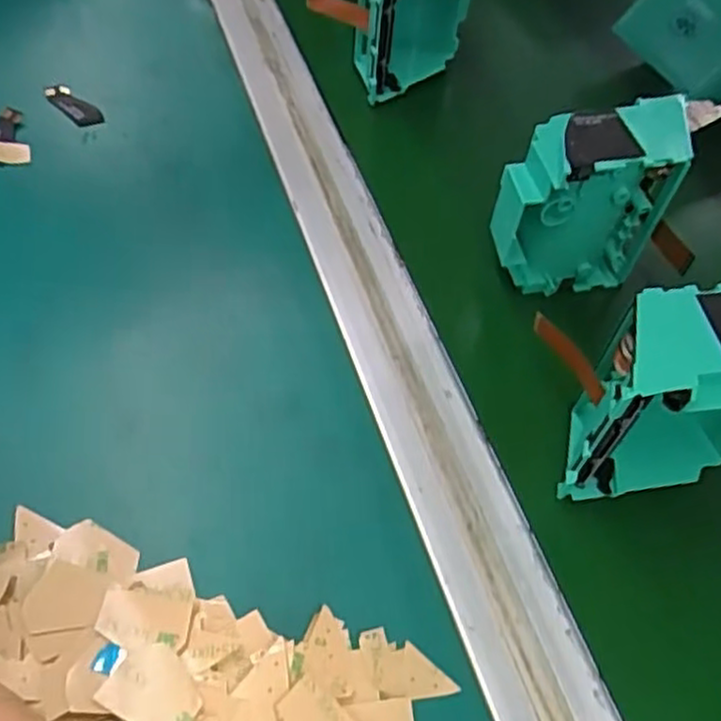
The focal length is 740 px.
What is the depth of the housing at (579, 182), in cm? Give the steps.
Edges: (501, 175), (686, 175)
Physical size: about 7.8 cm
Size in the image = 686 - 501 = 185 px
Distance = focal length * physical size / size in the image = 740 * 7.8 / 185 = 31.2 cm
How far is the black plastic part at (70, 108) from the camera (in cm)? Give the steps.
Edges: (49, 86), (98, 124)
Physical size: about 3.3 cm
Size in the image = sqrt((98 - 49)^2 + (124 - 86)^2) = 62 px
Distance = focal length * physical size / size in the image = 740 * 3.3 / 62 = 39.4 cm
